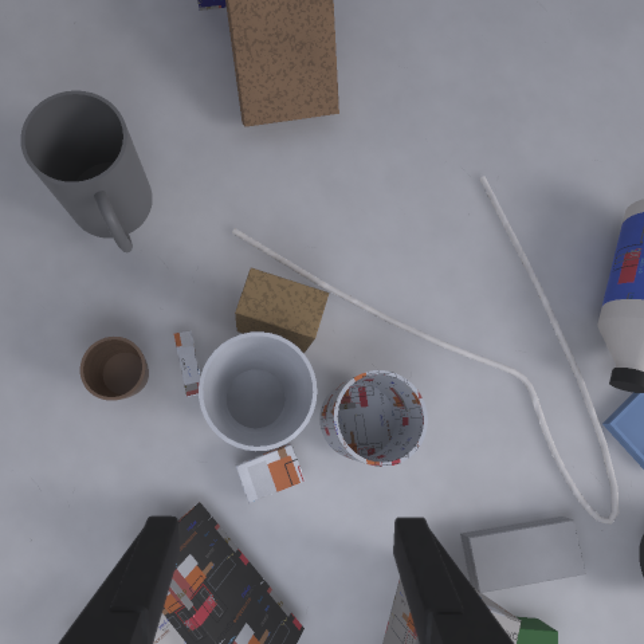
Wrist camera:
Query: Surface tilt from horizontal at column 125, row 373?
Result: Around 0°.
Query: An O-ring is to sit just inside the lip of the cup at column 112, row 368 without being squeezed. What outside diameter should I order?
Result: Around 5 centimeters.
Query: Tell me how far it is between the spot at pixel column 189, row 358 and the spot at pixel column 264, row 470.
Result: Around 12 centimeters.
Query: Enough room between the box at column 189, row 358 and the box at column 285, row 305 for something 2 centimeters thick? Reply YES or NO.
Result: YES.
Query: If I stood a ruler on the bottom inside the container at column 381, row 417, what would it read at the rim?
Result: Around 8 centimeters.
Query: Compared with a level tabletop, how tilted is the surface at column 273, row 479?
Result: Around 0°.
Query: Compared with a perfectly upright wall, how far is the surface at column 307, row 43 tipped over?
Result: Around 50°.
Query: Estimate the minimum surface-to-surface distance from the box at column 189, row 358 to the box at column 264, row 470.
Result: Around 7 centimeters.
